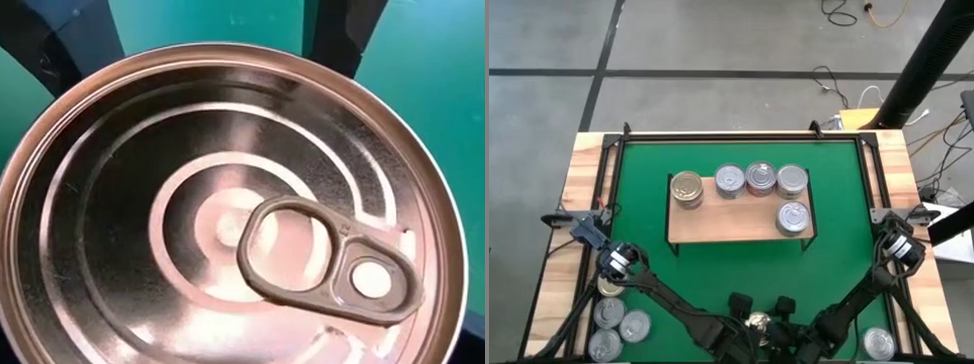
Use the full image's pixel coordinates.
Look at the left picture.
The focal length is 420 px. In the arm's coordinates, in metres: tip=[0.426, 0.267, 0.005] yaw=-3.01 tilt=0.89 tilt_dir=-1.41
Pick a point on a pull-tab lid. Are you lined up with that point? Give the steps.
Pull-tab lid: at (228, 241)
Where the gripper would land if lowered vertically: (222, 298)
Offset right in the image ~ 0.000 m
Offset up in the image ~ 0.003 m
Image right, in the arm's axes = (cos(yaw), sin(yaw)) = (cos(-3.01), sin(-3.01)) = (-0.991, -0.131)
Image up, in the arm's axes = (-sin(yaw), cos(yaw)) = (0.131, -0.991)
Move = offset right * image right + offset up * image up = 0.000 * (-0.991, -0.131) + 0.003 * (0.131, -0.991) = (0.000, -0.003) m
Target = tip + move = (0.426, 0.267) + (0.000, -0.003) = (0.426, 0.264) m
Length of the move = sqrt(0.000**2 + (-0.003)**2) = 0.003 m
Lined up (within 0.02 m)? 0.003 < 0.02, so yes
